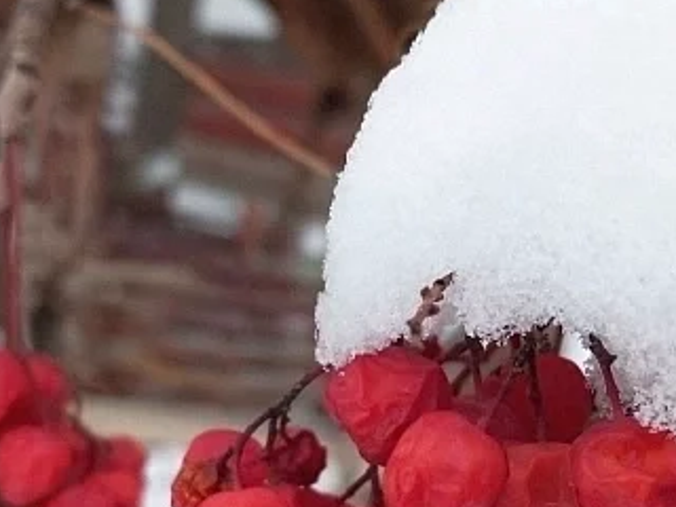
Operator: Say whether the twig @ (216,94) sits closer to the lens than the berry stem @ (607,377) does. Yes or no?
Robot: no
Operator: What is the distance between the camera and point (617,292)? Tell me briefly.
Robot: It's roughly 12 cm from the lens.
Operator: Please estimate how far the berry stem @ (607,377) lies from the twig @ (216,94). Tell me briefly.
Robot: My estimate is 9 cm.
Operator: How far back from the lens is point (20,410)? Tell me briefly.
Robot: Maybe 16 cm.
Operator: Distance of point (372,294) from the lens? Tell me briefly.
Robot: 13 cm or so.
Operator: If I'm looking through this camera, how far away is point (520,113)? Tell me briefly.
Robot: It's about 13 cm away.
